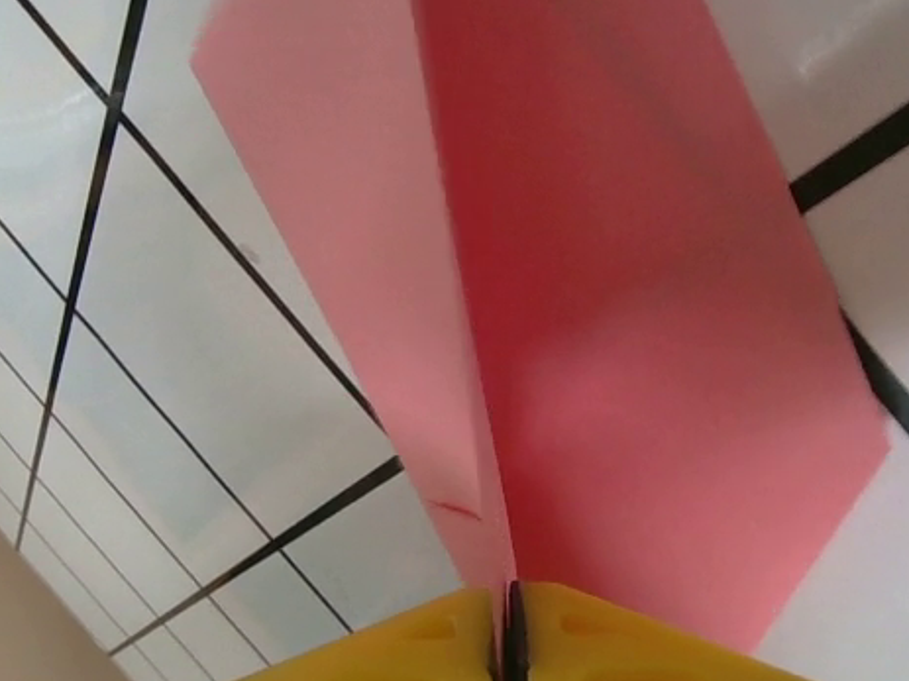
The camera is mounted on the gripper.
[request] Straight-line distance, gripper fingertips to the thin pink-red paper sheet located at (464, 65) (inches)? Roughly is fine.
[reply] 3
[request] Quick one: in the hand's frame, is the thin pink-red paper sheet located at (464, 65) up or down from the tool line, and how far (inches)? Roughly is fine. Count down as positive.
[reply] -2
